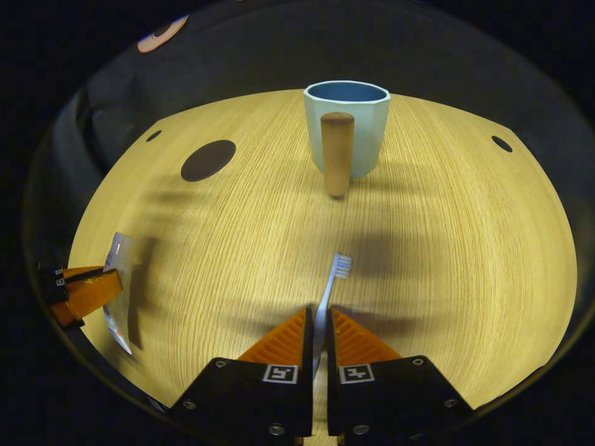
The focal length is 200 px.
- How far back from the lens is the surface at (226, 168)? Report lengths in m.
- 0.247 meters.
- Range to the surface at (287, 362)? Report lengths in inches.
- 3.0 inches.
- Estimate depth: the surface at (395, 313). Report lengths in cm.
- 13.1 centimeters.
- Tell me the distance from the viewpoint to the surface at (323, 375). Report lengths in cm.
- 11.1 centimeters.
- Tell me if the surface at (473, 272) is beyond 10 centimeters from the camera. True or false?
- True.
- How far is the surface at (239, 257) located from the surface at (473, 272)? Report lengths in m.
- 0.227 meters.
